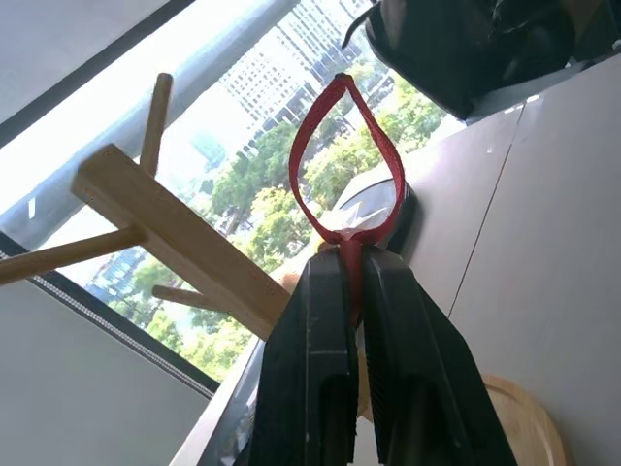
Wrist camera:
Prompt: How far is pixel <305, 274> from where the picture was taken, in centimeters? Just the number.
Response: 8.2

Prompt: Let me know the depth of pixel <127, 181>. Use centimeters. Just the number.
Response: 16.9

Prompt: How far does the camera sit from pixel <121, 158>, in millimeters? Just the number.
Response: 171

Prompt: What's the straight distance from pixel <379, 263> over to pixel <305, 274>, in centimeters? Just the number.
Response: 1.6

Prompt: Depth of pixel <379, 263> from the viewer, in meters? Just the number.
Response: 0.082

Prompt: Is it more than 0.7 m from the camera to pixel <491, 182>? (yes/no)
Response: no

